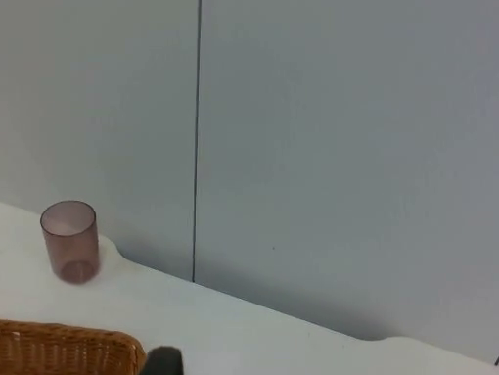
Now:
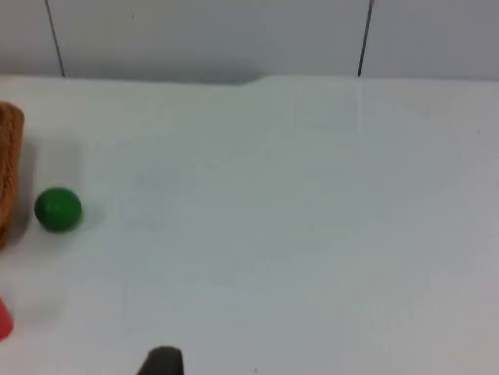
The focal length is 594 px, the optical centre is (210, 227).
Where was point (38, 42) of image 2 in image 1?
[178, 241]
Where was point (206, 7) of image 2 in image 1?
[347, 263]
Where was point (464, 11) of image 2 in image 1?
out of view
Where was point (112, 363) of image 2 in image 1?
out of view
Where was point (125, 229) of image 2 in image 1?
out of view
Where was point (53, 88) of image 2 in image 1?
[180, 296]
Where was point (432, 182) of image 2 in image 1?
out of view
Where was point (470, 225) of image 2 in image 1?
out of view
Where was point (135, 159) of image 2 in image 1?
out of view
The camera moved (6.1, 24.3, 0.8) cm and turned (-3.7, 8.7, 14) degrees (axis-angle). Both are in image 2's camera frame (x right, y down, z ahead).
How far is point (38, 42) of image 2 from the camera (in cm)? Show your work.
Match in image 1: (178, 241)
Lens distortion: small
With the camera's turn undone = (178, 241) rotated by (3.7, -8.7, -14) degrees = (87, 221)
Parallax in y = 221 − 42 = 179 px
Pixels from centre = 221 − 227 = -6 px
Depth = (focal length × move down − pixels from centre × move ahead) ÷ parallax = (594 × 24.3 − (-6) × 0.8) ÷ 179 = (14434.2 − (-4.8)) ÷ 179 = 14439 ÷ 179 = 80.7 cm
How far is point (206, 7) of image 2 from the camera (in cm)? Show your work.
Match in image 1: (347, 263)
Lens distortion: small
With the camera's turn undone = (347, 263) rotated by (3.7, -8.7, -14) degrees = (255, 202)
Parallax in y = 202 − 7 = 195 px
Pixels from centre = 202 − 227 = -25 px
Depth = (focal length × move down − pixels from centre × move ahead) ÷ parallax = (594 × 24.3 − (-25) × 0.8) ÷ 195 = (14434.2 − (-20)) ÷ 195 = 14454.2 ÷ 195 = 74.1 cm
